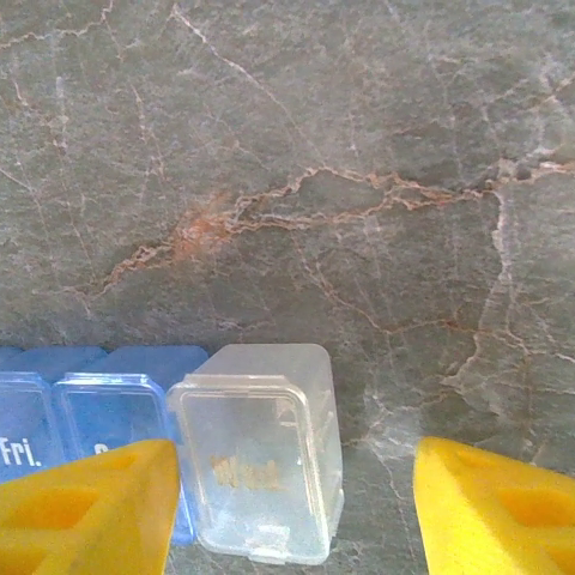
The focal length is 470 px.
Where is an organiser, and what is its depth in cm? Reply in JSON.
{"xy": [255, 410], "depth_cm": 8.5}
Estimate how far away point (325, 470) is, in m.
0.09
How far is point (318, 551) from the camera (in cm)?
9.2
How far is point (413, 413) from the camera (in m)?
0.10
